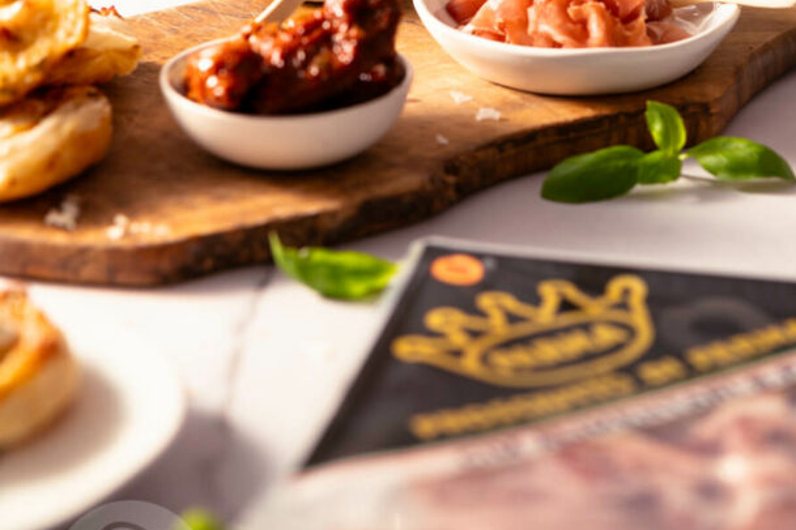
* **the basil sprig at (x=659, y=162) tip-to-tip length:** 9.3 centimetres
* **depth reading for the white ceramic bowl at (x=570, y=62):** 98.8 centimetres
